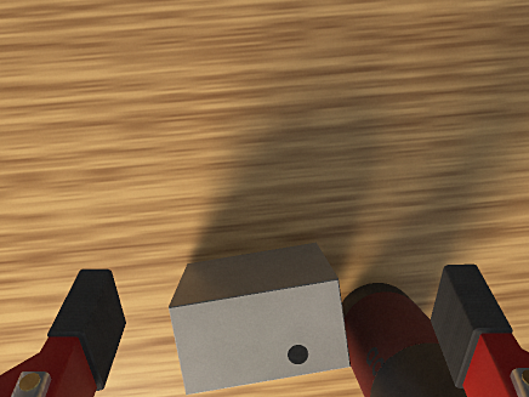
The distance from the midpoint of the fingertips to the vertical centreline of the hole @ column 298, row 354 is 4.5 cm.
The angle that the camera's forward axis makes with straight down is 9 degrees.
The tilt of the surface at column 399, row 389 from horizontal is 67 degrees.
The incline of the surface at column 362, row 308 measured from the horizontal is 90 degrees.
